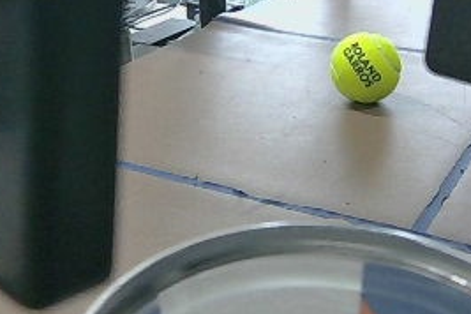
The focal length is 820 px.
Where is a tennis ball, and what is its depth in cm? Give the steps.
Pixel: (364, 60)
Edge pixels: (330, 67), (401, 67)
Size in pixels = 401 − 330 = 71 px
Actual size ≈ 6.6 cm
Depth = focal length × actual size ÷ size in pixels = 820 × 6.6 ÷ 71 = 76.2 cm
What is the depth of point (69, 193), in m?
0.109
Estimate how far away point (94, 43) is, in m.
0.105
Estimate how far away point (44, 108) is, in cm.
10.3
